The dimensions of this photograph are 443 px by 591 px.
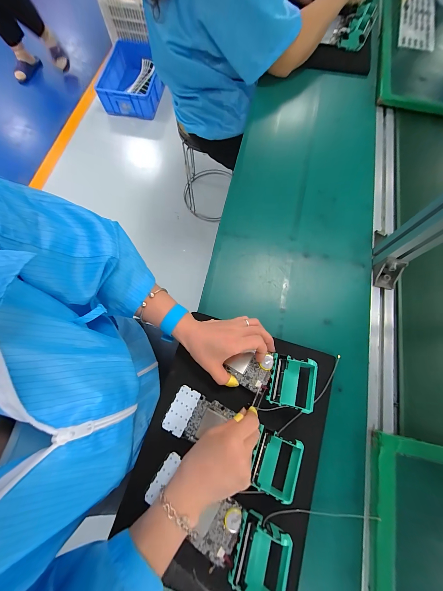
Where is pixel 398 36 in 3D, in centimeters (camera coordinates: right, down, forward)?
(49.9, -73.0, 64.4)

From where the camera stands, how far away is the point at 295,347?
37.7 centimetres

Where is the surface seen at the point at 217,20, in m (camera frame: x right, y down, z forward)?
(-0.009, -0.624, 0.518)

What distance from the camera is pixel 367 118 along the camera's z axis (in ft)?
1.882

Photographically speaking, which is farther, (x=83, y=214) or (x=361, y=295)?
(x=361, y=295)

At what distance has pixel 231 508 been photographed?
0.307m

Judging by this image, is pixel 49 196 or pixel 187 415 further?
pixel 187 415

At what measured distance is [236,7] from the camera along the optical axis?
49.3 centimetres

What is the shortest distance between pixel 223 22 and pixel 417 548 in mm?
1015

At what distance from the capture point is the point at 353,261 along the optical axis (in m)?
0.433

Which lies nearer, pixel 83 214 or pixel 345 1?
pixel 83 214

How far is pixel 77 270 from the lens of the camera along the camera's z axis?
0.929 ft

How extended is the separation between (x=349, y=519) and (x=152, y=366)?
1.261 ft

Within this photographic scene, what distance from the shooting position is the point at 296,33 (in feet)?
1.764

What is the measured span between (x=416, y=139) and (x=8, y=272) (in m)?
0.910

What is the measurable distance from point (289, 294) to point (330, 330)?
9.3cm

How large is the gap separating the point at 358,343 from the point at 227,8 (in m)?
0.746

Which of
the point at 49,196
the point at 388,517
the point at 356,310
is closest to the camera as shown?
the point at 49,196

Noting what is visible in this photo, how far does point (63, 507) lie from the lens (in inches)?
8.06

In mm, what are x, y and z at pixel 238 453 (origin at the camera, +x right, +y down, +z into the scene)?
(19, 178, 257)

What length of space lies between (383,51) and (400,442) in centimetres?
93.6

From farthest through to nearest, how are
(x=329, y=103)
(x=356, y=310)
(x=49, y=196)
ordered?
(x=329, y=103), (x=356, y=310), (x=49, y=196)

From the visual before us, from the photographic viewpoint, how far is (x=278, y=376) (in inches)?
13.37
